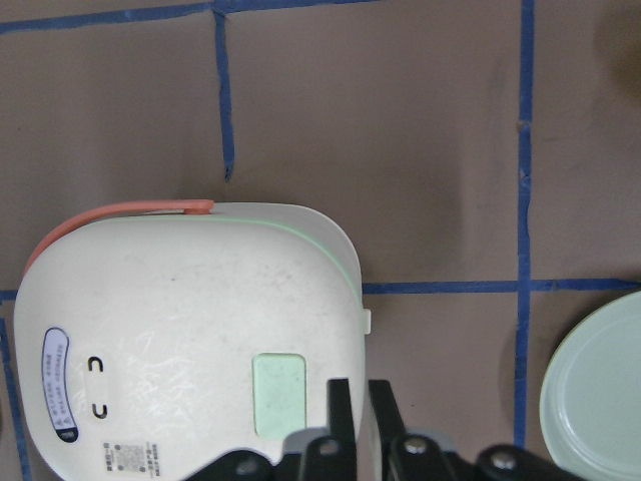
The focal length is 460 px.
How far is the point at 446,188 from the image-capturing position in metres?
0.381

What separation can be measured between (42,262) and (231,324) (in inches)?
4.19

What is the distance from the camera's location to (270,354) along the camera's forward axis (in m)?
0.220

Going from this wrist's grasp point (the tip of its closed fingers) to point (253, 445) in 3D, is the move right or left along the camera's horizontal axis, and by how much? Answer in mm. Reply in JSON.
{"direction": "left", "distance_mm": 47}

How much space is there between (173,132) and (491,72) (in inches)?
10.46

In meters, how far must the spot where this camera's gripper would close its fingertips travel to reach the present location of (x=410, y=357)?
0.261

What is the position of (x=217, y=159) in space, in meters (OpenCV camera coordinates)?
(-0.093, -0.067, 0.398)

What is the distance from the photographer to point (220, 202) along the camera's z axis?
404 mm

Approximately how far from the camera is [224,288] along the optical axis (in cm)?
21.8

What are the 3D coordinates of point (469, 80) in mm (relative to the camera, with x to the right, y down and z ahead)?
(113, -124, 366)

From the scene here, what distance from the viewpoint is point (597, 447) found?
0.395 meters

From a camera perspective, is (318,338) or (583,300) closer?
(318,338)

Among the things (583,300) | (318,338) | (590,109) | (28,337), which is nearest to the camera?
(318,338)

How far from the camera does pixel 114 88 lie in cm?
39.7

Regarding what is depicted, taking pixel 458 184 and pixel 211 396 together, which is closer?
pixel 211 396

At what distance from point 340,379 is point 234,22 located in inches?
12.74

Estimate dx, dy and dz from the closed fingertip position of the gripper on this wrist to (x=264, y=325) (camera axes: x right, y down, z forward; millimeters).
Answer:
(-40, -19, 59)

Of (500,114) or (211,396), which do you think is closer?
(211,396)

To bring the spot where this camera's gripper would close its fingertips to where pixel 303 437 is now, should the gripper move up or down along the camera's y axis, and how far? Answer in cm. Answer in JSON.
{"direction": "down", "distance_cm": 2.9}

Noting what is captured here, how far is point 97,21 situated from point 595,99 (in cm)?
41.0

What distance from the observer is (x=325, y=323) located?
0.221 metres

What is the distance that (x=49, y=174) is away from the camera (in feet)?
1.365

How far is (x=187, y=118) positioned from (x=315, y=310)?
249 millimetres

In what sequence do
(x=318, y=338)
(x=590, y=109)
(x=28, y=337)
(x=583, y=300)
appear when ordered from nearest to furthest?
(x=318, y=338)
(x=28, y=337)
(x=590, y=109)
(x=583, y=300)

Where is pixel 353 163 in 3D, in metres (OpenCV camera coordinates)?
(0.022, -0.061, 0.386)

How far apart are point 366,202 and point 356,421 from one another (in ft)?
0.640

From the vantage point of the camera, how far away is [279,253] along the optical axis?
8.71 inches
